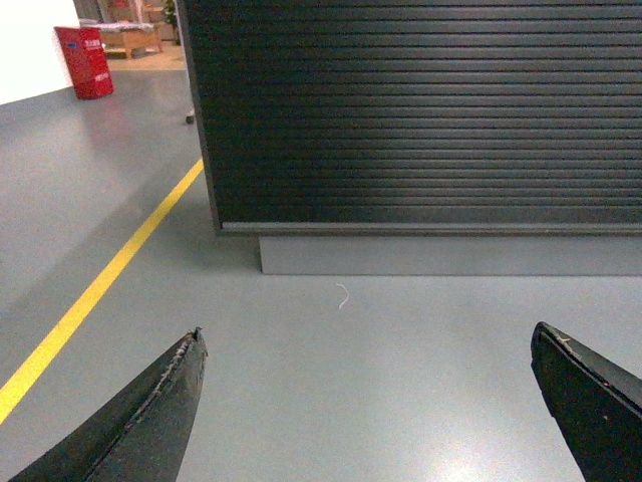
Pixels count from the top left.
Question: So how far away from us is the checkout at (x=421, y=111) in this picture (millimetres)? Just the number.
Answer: 846

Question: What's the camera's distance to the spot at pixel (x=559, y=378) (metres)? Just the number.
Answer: 0.088

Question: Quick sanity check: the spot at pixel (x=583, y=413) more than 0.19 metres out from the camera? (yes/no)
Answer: No

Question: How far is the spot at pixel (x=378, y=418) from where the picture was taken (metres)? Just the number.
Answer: 0.740

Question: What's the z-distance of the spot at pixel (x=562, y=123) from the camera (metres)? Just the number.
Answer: 0.858

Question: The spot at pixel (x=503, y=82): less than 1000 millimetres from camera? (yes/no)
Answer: Yes

